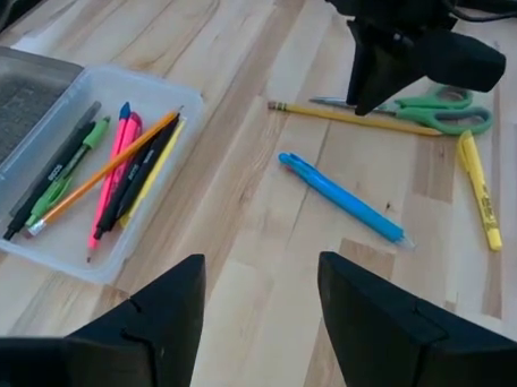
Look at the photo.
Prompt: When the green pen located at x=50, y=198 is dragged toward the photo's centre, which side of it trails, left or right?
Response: left

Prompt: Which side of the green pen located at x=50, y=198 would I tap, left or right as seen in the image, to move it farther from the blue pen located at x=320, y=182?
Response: right

